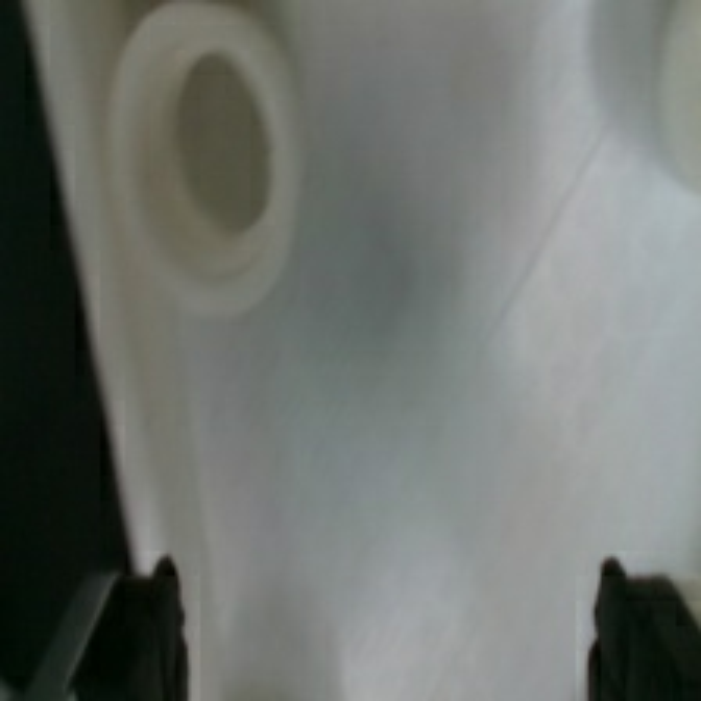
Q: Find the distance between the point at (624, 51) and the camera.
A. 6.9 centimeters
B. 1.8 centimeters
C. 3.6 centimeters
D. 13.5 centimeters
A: D.
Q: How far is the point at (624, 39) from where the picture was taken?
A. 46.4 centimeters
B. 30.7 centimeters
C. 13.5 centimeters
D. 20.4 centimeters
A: C.
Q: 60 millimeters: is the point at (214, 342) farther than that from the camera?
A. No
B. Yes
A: B.
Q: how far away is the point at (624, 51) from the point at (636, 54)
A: 0.4 centimeters
